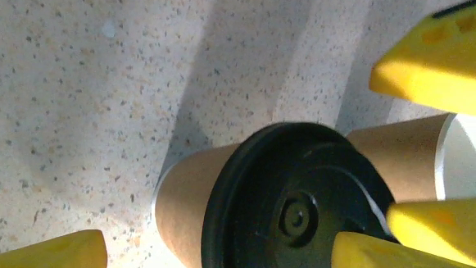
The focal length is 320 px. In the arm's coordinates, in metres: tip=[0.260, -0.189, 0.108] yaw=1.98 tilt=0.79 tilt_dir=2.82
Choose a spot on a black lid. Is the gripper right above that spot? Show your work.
Black lid: at (296, 185)
Going straight down, the gripper lands at: (207, 244)
Error right in the picture ≈ 0.027 m
Error up in the picture ≈ 0.018 m
Picture right, in the arm's axes = (cos(yaw), sin(yaw)) = (cos(1.98), sin(1.98)) = (-0.398, 0.917)
Picture up, in the arm's axes = (-sin(yaw), cos(yaw)) = (-0.917, -0.398)
Move = error right × picture right + error up × picture up = 0.027 × (-0.398, 0.917) + 0.018 × (-0.917, -0.398) = (-0.027, 0.018) m
Goal = tip + move = (0.260, -0.189) + (-0.027, 0.018) = (0.233, -0.171) m
Length of the move = √((-0.027)² + 0.018²) = 0.032 m
Lined up (within 0.02 m)? 0.032 ≥ 0.02, so no
